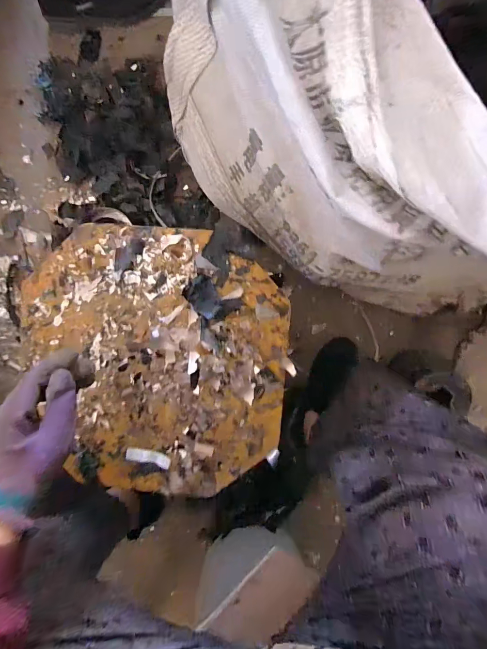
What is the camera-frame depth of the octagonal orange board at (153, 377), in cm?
46.6
